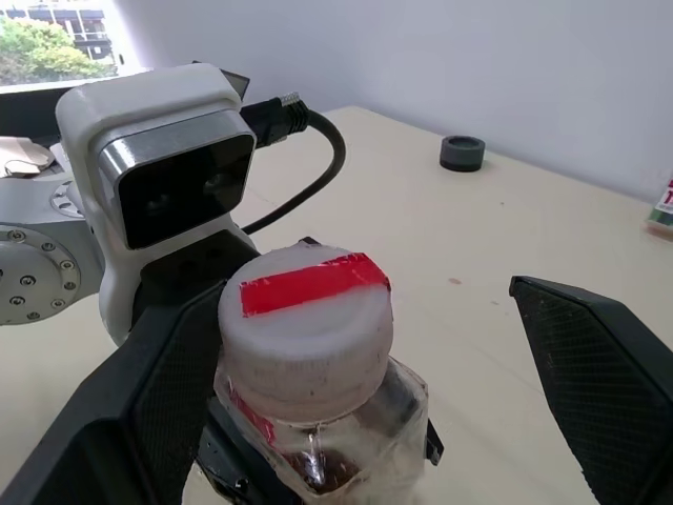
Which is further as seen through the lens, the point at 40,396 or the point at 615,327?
the point at 40,396

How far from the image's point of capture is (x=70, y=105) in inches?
4.37

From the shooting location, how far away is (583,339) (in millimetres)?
76

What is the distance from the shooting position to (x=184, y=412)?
7.2 cm

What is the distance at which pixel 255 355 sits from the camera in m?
0.088

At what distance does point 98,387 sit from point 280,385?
0.038 meters

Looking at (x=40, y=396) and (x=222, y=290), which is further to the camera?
(x=40, y=396)

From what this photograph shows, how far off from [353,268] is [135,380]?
0.184ft

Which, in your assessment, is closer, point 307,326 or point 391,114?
point 307,326

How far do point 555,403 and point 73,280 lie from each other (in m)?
0.217

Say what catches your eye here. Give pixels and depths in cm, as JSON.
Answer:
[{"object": "white cap", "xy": [306, 327], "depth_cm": 9.0}]

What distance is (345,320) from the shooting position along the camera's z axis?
0.093 m

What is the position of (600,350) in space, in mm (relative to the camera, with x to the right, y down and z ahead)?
(46, 17, 71)

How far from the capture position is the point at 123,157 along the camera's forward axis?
10.6cm

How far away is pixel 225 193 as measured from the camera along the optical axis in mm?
140

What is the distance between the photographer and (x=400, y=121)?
84.0cm

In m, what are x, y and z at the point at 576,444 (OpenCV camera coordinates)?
(0.046, 0.036, 0.077)

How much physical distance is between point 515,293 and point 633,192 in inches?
24.33
